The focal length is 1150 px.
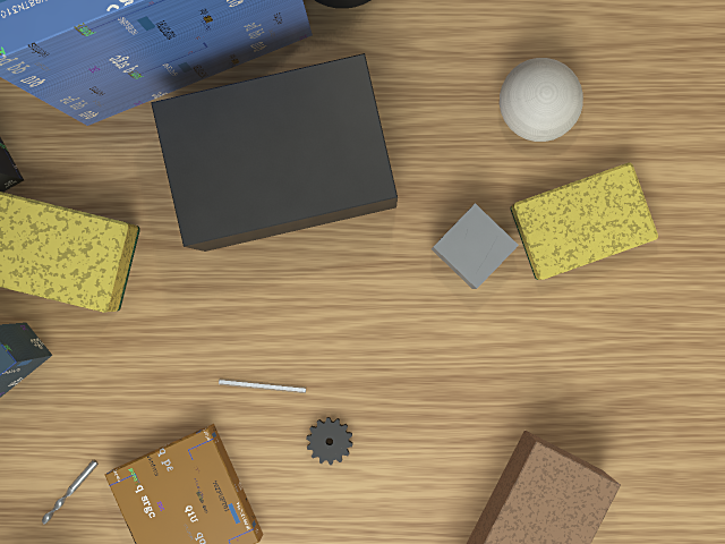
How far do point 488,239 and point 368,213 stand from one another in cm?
9.0

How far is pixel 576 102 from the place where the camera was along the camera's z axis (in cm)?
76.8

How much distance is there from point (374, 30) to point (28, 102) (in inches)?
9.86

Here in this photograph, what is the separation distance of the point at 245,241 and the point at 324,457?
16.0cm

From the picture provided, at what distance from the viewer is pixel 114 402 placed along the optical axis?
32.16 inches

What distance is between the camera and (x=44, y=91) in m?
0.69

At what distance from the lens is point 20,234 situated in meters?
0.78

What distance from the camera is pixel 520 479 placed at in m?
0.75

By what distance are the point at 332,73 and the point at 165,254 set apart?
0.19 meters

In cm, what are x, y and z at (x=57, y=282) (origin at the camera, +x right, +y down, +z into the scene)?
(-20.5, 0.7, 77.8)

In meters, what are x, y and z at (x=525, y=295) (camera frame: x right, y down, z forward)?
(0.115, 0.016, 0.813)

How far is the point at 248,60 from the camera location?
2.681ft

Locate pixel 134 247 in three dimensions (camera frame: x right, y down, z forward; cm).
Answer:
(-16.0, -1.7, 81.3)

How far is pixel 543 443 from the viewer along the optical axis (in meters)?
0.76

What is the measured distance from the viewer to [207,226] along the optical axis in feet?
2.39

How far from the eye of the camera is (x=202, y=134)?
729 mm
